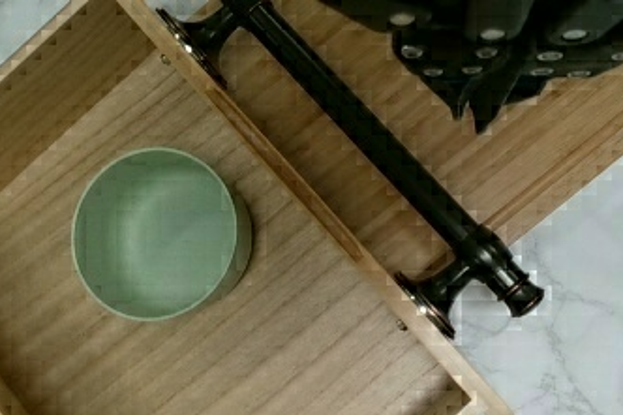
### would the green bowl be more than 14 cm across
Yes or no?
no

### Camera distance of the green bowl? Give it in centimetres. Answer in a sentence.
The camera is 42.6 cm from the green bowl.

